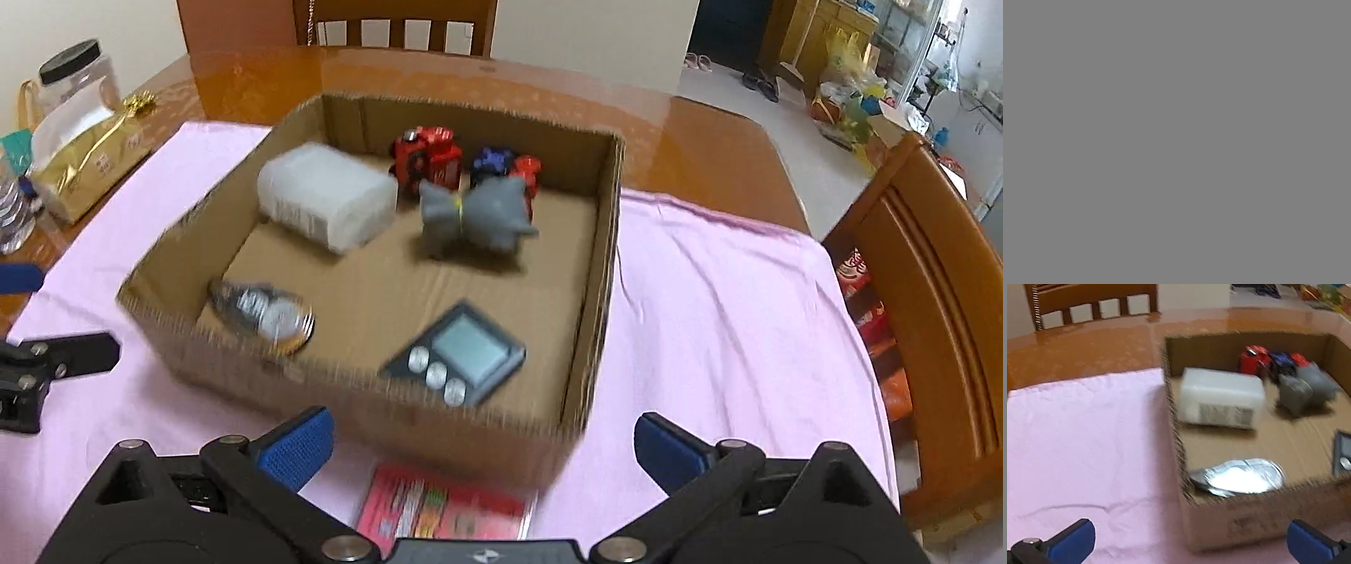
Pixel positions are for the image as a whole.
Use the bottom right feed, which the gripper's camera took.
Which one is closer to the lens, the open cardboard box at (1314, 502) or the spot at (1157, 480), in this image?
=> The closer one is the open cardboard box at (1314, 502).
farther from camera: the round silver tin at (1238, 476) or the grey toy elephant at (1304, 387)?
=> I think the grey toy elephant.
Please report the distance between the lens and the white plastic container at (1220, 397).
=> Maybe 11.0 inches.
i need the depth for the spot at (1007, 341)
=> I'd say 22.4 inches.
